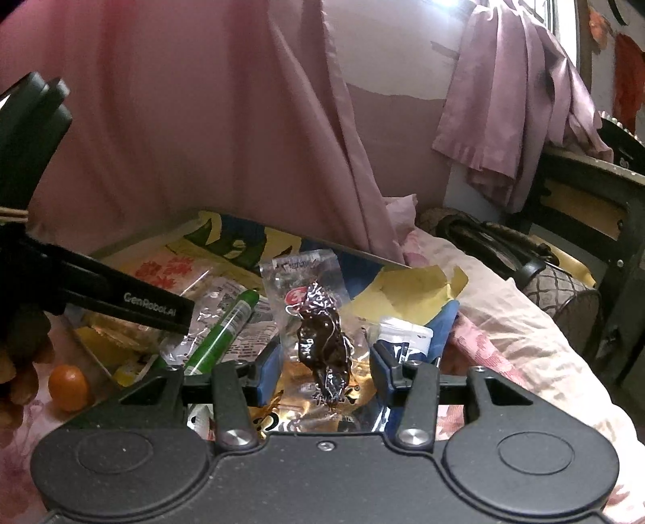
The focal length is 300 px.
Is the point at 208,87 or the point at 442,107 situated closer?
the point at 208,87

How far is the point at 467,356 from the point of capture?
0.21 m

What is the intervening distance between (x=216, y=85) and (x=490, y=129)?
1.503 feet

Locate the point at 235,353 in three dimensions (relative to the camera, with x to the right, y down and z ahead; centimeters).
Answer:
(-6.6, 5.4, 20.7)

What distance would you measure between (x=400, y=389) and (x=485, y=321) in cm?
17.9

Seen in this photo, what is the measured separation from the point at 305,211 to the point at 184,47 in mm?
278

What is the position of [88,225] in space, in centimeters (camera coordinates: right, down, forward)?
(-35.4, -8.0, 34.3)

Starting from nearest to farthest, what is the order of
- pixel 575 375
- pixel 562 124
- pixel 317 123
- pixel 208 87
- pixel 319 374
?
pixel 319 374 < pixel 575 375 < pixel 317 123 < pixel 208 87 < pixel 562 124

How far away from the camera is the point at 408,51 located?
1.407 ft

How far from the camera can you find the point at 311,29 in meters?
0.26

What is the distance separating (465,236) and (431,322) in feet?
0.79

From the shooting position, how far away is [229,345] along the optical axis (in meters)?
0.21

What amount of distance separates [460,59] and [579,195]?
1.206ft

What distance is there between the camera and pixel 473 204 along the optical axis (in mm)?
599

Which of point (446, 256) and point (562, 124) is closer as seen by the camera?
point (446, 256)

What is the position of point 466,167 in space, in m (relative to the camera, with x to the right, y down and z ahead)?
(0.294, -0.234, 0.554)

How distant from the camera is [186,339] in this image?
203 mm

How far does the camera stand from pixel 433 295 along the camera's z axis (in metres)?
0.27

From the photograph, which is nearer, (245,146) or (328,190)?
(328,190)

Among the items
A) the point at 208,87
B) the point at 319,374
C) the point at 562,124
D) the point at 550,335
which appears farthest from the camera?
the point at 562,124

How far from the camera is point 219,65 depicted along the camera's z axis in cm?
30.0

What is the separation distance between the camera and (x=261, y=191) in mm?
373

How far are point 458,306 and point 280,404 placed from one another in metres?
0.17
